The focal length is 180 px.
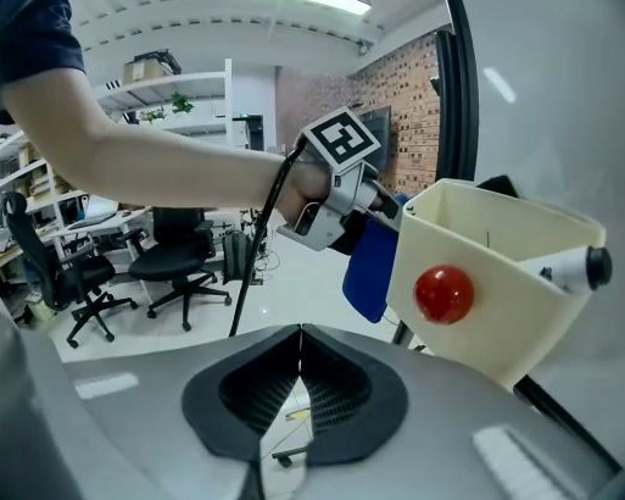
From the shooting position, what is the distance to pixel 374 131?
1816 mm

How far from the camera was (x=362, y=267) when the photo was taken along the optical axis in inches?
9.68

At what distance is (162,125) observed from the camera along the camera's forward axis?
106.1 cm

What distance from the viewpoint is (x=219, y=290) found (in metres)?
1.332

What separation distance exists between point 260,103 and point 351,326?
6.071 meters

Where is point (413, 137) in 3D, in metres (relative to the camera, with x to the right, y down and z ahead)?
(1.075, -1.161, 1.624)

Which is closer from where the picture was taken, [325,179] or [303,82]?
[325,179]

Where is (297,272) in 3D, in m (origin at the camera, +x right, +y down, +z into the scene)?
(-0.144, 0.225, 1.827)

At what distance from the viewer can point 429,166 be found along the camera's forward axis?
155.8cm

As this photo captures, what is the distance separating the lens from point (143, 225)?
3.972 ft

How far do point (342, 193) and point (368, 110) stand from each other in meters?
2.693

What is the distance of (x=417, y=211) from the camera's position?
13.4 cm

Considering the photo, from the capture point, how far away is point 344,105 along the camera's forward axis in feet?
8.080

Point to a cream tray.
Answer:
[490,284]

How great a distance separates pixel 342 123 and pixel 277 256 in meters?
2.013

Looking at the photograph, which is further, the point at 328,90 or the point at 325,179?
the point at 328,90

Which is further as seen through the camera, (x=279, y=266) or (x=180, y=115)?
(x=279, y=266)

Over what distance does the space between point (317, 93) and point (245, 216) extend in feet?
9.787
